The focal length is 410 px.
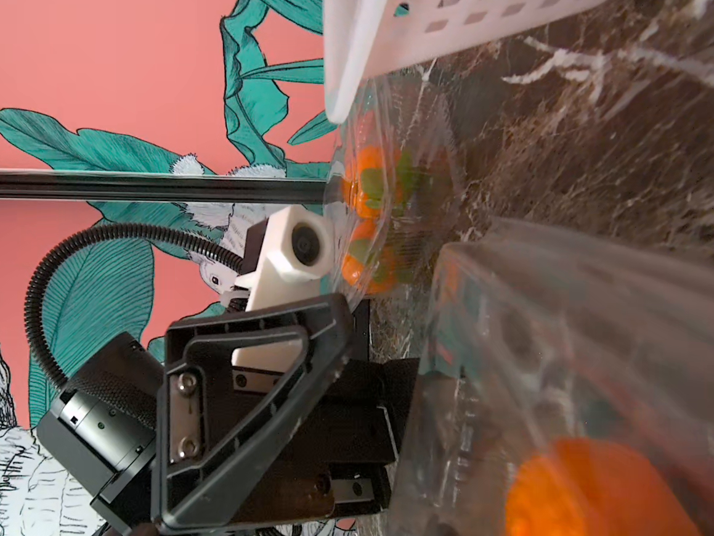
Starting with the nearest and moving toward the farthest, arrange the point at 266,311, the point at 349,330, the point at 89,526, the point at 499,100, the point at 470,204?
the point at 349,330 → the point at 266,311 → the point at 499,100 → the point at 470,204 → the point at 89,526

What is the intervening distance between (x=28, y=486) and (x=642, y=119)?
79.7 cm

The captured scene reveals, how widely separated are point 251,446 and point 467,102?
0.263 m

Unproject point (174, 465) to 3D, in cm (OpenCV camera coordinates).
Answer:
(-5.8, 5.8, 11.9)

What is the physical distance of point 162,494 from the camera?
0.382 feet

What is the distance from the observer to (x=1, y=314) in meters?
0.602

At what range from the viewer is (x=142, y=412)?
0.637 ft

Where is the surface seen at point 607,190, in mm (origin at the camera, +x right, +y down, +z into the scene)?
(95, -27, 185)

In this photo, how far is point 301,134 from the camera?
635 mm

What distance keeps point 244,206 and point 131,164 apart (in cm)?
20.3

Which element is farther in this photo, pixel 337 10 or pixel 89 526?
pixel 89 526

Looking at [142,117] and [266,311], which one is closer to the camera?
[266,311]

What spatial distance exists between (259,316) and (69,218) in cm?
73.8

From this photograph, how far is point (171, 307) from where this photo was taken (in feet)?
2.186

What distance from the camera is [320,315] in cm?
11.4

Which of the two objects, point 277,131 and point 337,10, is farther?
point 277,131

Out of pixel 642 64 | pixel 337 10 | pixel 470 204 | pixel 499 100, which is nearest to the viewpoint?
pixel 642 64

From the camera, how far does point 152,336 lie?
64.4 cm

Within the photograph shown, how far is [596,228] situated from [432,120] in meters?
0.201

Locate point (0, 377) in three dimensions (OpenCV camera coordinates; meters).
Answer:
(-0.579, 0.163, 0.573)

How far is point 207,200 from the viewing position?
72.9cm

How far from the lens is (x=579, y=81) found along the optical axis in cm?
20.4

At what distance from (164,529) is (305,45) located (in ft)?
1.601
